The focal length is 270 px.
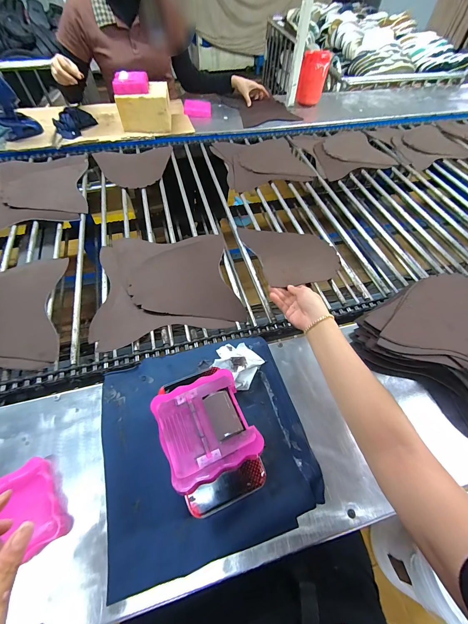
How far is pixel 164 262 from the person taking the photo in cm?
63.2

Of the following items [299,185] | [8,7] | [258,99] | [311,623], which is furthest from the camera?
[8,7]

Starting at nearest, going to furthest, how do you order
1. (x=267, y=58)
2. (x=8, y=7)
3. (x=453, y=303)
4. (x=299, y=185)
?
1. (x=453, y=303)
2. (x=299, y=185)
3. (x=8, y=7)
4. (x=267, y=58)

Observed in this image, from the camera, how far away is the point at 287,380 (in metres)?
0.480

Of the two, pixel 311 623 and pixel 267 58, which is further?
pixel 267 58

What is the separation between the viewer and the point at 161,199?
0.801 m

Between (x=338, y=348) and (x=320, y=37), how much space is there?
6.628ft

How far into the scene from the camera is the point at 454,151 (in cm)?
109.0

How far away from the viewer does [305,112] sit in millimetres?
1187

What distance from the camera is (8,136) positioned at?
2.952ft

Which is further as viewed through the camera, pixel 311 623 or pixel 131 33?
pixel 131 33

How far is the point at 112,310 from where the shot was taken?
1.870ft

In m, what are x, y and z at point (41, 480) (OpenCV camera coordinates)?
(-0.266, 0.233, 0.371)

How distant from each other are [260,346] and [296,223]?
416mm

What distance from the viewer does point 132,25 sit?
95.5cm

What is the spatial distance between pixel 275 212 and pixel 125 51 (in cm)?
84.2

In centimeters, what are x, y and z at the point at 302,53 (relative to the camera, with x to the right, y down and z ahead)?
(25.8, -97.7, 101.8)

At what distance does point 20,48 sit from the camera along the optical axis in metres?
1.223

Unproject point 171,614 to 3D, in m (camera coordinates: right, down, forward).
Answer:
(-0.095, 0.460, 0.409)

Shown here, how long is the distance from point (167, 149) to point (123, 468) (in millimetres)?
1002

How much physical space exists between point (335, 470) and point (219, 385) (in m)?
0.239

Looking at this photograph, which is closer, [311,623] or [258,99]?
[311,623]

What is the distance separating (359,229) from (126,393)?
0.711m
